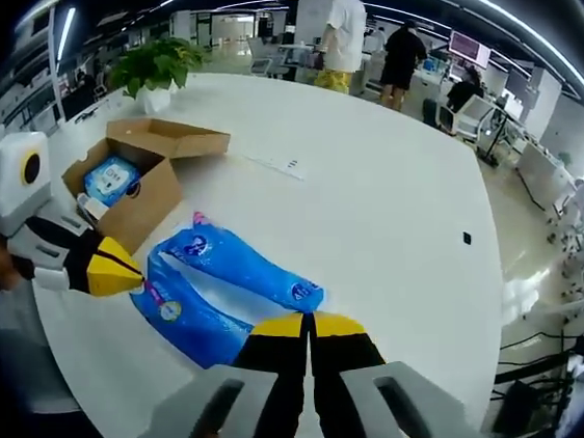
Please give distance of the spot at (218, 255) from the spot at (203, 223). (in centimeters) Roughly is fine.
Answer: about 3 cm
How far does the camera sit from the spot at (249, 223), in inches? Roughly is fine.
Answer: about 13 in
